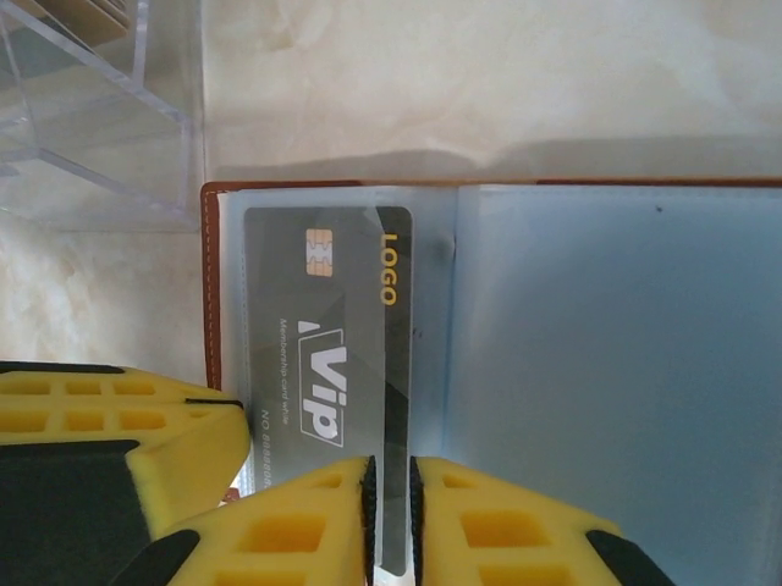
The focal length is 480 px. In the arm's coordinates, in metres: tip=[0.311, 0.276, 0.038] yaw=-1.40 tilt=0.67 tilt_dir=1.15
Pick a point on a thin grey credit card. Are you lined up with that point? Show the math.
Thin grey credit card: pixel (326, 269)
Spot straight below the gripper: (432, 452)
Gap right in the picture: about -0.025 m
Gap up in the picture: about 0.041 m
Picture right, in the arm's axes = (cos(yaw), sin(yaw)) = (cos(-1.40), sin(-1.40)) = (0.170, -0.985)
Picture up, in the arm's axes = (-sin(yaw), cos(yaw)) = (0.985, 0.170)
Move = gap right * picture right + gap up * picture up = -0.025 * (0.170, -0.985) + 0.041 * (0.985, 0.170) = (0.036, 0.032) m
Goal = tip + move = (0.311, 0.276) + (0.036, 0.032) = (0.347, 0.308) m
Length of the move = sqrt(0.036^2 + 0.032^2) = 0.048 m
Lined up (within 0.02 m)? 0.048 >= 0.02, so no
